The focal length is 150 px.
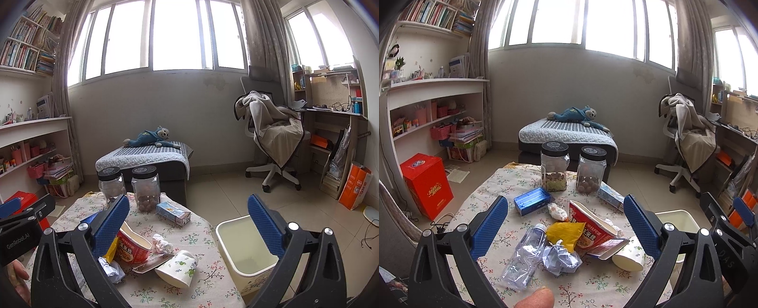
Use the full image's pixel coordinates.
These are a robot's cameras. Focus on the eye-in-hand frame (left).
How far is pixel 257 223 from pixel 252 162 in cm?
161.5

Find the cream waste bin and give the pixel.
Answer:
(237, 267)

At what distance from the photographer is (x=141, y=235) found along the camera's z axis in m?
0.39

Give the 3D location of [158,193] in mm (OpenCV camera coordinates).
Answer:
(-113, 141, 518)

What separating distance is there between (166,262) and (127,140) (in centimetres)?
98.5

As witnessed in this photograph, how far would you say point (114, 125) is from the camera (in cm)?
126.0

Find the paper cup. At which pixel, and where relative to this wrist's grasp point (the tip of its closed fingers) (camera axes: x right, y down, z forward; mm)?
[180, 267], offset (-20, 198, 108)

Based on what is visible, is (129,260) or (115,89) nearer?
(129,260)

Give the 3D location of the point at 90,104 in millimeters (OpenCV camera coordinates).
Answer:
(-1000, -515, 1159)

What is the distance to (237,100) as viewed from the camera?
3.876ft

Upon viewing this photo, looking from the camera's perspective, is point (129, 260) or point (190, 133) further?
point (190, 133)

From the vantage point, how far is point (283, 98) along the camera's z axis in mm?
1233

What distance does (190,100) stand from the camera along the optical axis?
131.4 centimetres

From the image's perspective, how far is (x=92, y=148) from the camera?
4.169 feet

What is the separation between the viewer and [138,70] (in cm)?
116.7

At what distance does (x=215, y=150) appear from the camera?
1.47 meters

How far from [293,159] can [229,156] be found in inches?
29.32

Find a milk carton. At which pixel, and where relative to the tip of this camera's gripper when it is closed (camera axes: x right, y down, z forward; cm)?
(173, 212), offset (-5.6, 15.7, 33.6)

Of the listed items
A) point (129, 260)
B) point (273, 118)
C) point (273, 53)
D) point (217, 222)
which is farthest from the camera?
point (273, 53)

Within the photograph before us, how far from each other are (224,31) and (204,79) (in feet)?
2.36
